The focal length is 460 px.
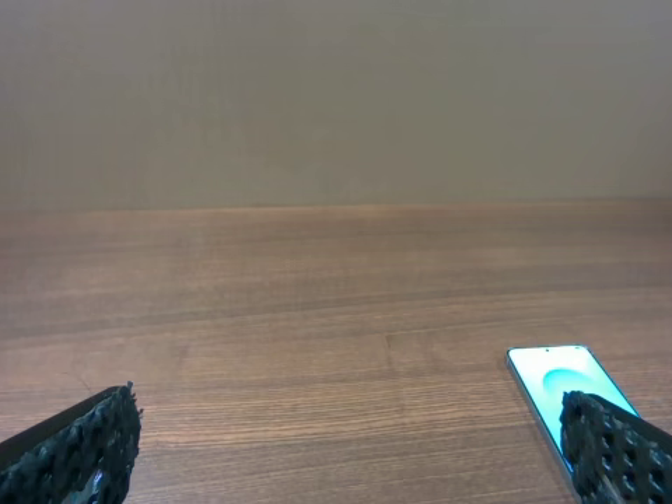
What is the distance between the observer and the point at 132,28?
0.506m

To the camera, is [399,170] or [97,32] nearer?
[97,32]

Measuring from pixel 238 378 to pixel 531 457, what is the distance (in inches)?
8.30

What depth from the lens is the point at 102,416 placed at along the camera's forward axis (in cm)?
8.4

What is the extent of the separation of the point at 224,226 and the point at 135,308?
7.15 inches

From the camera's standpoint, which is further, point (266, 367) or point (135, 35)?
point (135, 35)

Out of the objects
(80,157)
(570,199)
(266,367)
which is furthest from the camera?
(570,199)

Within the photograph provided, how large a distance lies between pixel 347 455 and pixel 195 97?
0.443m

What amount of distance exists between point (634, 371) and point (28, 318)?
515 millimetres

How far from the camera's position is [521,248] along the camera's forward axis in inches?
20.69

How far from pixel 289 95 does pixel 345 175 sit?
0.125 metres

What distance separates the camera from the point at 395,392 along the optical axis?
1.088 feet

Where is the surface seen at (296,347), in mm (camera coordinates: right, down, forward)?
(-32, 79, 376)

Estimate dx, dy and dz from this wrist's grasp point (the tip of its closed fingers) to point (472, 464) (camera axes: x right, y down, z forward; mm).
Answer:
(82, 99, 183)

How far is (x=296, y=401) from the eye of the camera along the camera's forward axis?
32.5 centimetres

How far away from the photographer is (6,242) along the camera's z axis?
53.7cm

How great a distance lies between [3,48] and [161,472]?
49.2 centimetres

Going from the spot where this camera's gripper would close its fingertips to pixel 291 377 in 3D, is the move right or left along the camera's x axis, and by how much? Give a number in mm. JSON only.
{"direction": "left", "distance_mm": 37}

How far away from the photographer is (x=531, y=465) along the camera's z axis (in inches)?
10.88

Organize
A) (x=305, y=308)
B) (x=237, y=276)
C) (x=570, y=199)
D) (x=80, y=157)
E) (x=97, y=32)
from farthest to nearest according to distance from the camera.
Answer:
(x=570, y=199)
(x=80, y=157)
(x=97, y=32)
(x=237, y=276)
(x=305, y=308)

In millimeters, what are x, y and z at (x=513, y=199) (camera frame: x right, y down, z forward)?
(259, -76, 650)

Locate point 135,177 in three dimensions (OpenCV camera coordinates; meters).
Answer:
(-0.255, -0.095, 0.591)

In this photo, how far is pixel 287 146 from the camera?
1.920 ft

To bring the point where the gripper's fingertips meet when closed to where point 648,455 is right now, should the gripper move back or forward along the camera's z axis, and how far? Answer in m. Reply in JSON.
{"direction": "back", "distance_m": 0.025}

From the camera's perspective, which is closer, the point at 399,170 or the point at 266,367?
the point at 266,367

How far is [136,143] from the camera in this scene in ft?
1.867

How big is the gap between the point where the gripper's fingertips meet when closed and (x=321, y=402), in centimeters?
24.2
